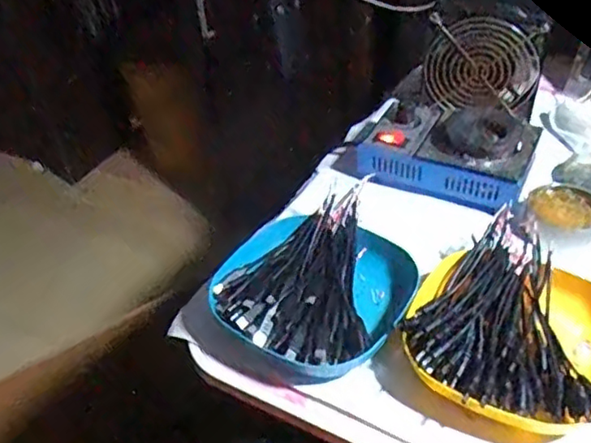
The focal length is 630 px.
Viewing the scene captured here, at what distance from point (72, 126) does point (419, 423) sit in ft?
3.233

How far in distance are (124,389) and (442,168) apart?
0.501 m

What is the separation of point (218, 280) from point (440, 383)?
0.584ft

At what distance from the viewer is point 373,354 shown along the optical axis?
0.436 metres

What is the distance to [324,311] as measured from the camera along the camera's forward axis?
452 mm

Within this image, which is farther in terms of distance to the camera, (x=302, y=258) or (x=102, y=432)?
(x=102, y=432)

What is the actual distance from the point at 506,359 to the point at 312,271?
0.500 feet

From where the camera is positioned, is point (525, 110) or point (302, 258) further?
point (525, 110)

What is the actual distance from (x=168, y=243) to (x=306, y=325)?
3.563 ft

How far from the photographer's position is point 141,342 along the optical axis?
2.662 feet

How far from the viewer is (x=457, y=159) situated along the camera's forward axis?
555mm

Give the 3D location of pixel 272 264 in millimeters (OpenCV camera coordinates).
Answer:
(-18, 33, 479)

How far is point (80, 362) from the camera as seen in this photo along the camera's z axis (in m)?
0.795

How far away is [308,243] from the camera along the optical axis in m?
0.493

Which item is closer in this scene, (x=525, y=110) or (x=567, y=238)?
(x=567, y=238)

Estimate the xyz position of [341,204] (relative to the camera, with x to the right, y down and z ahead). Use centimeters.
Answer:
(3.8, -1.4, 51.4)

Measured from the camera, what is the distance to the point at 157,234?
1.453 metres

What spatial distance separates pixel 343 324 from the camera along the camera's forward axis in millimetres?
451

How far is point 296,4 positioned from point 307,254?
0.553 metres

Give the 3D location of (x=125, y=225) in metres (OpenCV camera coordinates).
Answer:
(-0.377, 0.008, 1.390)

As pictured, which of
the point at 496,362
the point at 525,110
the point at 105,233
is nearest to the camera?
the point at 496,362

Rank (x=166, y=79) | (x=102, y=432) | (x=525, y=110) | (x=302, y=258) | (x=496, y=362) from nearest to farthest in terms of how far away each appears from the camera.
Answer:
(x=496, y=362), (x=302, y=258), (x=525, y=110), (x=102, y=432), (x=166, y=79)

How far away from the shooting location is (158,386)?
80.6cm
